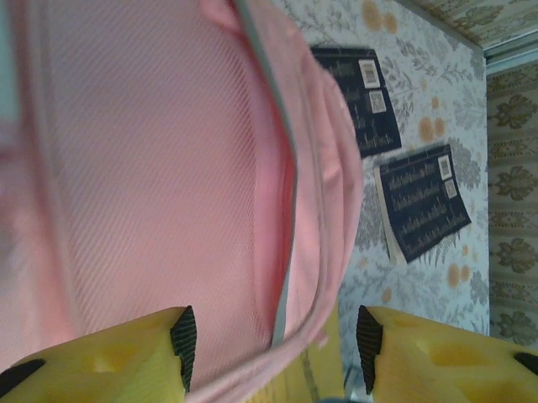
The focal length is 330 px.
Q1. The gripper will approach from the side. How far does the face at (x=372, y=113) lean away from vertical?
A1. 83°.

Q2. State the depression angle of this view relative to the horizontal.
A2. 55°.

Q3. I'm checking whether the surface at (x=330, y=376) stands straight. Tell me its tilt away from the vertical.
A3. 87°.

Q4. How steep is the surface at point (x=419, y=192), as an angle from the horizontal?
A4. 5°.

